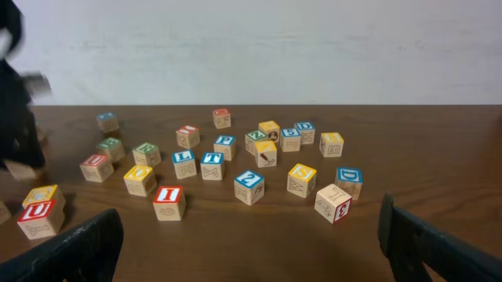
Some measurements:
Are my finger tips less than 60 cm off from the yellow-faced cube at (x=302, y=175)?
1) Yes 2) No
1
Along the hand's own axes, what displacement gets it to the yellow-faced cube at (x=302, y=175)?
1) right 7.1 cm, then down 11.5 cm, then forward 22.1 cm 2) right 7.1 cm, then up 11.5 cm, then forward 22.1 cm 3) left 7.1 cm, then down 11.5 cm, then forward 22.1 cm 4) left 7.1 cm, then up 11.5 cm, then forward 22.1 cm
1
